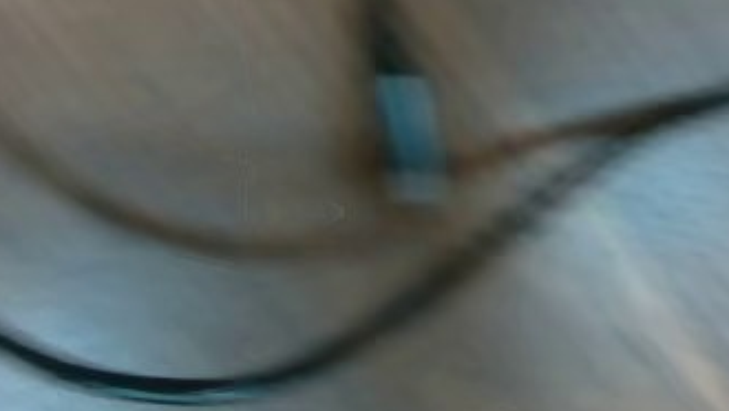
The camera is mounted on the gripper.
Estimate, in the real 3D scene, the distance from point x=716, y=228 to point x=590, y=155. (Unit: cm) Leave out the unit.
3.4

Distance from point x=500, y=308 to point x=9, y=14, in cm? Leave out the unit.
12.9

Roughly how far is point x=473, y=297 from point x=537, y=7 in the actual scene, in cm? Leave out the unit.
6.6

How far away does point x=590, y=155 sit from the point where this was shot, in cm? Leave out the unit.
16.0

Give me the depth of point x=500, y=308. (Unit: cm) Leave out the unit.
16.7

i need the depth for point x=537, y=7
(Unit: cm) Leave out the unit.
15.6

